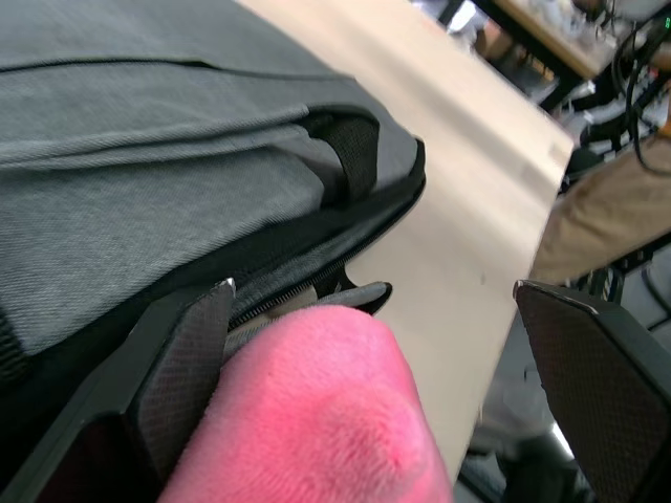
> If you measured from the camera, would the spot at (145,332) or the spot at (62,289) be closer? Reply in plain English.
Of the spot at (145,332) and the spot at (62,289), nearest the camera position is the spot at (145,332).
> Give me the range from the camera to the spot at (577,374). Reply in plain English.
The image puts the spot at (577,374) at a depth of 7.7 centimetres.
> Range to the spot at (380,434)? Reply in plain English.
The depth at the spot at (380,434) is 6.2 centimetres.
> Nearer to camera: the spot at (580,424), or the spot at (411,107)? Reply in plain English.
In the depth comparison of the spot at (580,424) and the spot at (411,107), the closer one is the spot at (580,424).
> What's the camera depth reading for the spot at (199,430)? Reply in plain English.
Measured from the camera, the spot at (199,430) is 7.1 centimetres away.
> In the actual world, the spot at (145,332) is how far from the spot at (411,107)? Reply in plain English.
A straight line from the spot at (145,332) to the spot at (411,107) would be 41.8 centimetres long.
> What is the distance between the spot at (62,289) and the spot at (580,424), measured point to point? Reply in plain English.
The segment joining the spot at (62,289) and the spot at (580,424) has a length of 11.2 centimetres.
